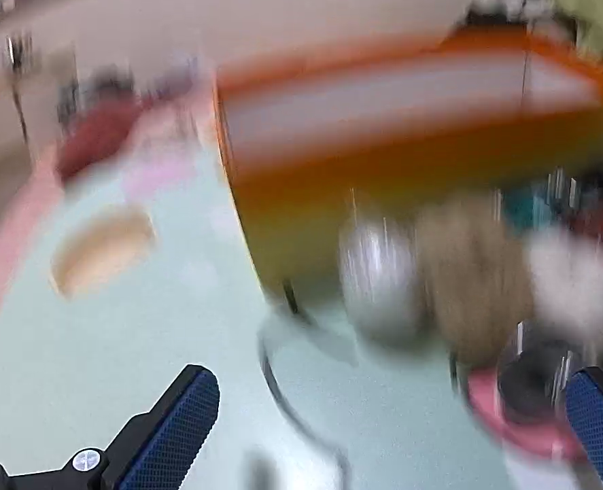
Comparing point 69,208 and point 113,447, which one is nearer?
point 113,447

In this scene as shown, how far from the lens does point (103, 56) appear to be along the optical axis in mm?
1336

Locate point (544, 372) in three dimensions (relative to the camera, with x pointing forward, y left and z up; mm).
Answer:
(115, -78, -43)

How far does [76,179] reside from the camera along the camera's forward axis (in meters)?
0.891

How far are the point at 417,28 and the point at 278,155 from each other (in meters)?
1.461

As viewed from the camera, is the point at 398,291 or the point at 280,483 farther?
the point at 398,291

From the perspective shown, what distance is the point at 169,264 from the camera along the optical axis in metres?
0.225

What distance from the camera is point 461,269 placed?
0.443 ft

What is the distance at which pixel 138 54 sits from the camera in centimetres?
135.3

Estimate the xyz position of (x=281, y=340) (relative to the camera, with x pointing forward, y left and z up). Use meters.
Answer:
(0.171, 0.009, -0.039)

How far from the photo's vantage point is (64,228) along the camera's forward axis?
0.281 m

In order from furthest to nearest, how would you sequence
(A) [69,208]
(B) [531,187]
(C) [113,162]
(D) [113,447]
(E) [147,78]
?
(E) [147,78]
(C) [113,162]
(A) [69,208]
(B) [531,187]
(D) [113,447]

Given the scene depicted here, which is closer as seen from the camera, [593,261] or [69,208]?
[593,261]

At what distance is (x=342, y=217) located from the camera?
0.183 m

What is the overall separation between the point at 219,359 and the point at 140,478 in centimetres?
9.8

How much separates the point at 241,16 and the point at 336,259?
139.2 centimetres

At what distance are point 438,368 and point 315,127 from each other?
0.193 m

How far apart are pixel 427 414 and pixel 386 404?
15 millimetres

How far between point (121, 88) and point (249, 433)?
148.5cm

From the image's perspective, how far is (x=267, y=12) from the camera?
1304mm

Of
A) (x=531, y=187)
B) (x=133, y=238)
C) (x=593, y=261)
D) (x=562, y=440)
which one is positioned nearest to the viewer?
(x=562, y=440)

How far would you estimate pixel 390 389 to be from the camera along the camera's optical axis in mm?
144

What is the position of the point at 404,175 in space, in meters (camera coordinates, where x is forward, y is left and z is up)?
(0.173, -0.043, 0.030)
